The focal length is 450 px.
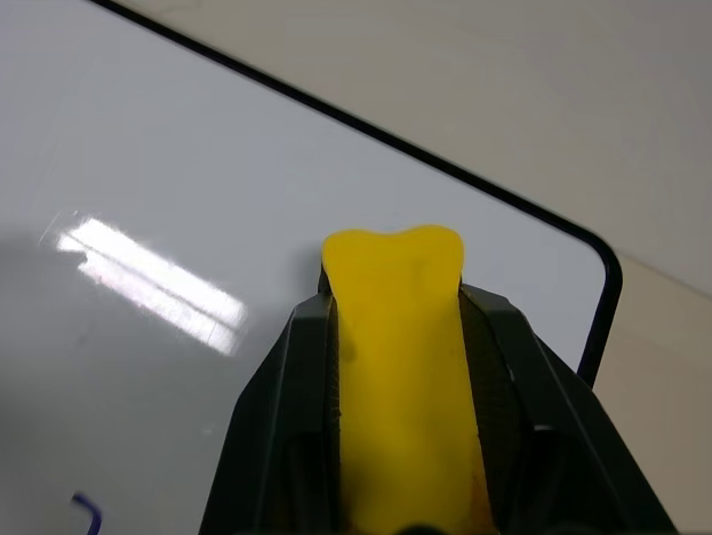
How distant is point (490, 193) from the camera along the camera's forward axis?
140 millimetres

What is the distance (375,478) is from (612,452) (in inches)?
1.56

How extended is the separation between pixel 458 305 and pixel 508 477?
1.53 inches

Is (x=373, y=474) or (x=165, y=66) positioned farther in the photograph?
(x=165, y=66)

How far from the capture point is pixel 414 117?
150 millimetres

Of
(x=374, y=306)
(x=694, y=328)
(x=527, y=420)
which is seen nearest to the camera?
(x=527, y=420)

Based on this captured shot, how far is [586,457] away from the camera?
0.198 ft

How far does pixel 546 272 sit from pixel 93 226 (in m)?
0.130

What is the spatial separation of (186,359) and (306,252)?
42 mm

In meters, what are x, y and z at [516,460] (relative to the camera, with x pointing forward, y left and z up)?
(0.067, -0.024, -0.029)

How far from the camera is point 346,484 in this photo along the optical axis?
8.0 centimetres

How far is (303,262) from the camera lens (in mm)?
126

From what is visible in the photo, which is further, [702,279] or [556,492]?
[702,279]

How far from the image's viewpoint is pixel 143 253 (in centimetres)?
12.3

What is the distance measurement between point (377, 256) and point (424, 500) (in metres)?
0.051

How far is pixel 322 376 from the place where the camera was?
0.224 ft

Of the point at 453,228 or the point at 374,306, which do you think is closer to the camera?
the point at 374,306

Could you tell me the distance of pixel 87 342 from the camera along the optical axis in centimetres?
11.5

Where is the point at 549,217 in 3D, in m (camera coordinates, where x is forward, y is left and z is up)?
(0.139, -0.060, 0.015)

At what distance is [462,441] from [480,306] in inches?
1.01

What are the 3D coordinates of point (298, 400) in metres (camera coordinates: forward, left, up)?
(0.065, 0.008, -0.019)

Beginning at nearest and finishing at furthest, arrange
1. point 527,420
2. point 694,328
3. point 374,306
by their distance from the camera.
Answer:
point 527,420
point 374,306
point 694,328

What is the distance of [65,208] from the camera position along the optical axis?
126mm
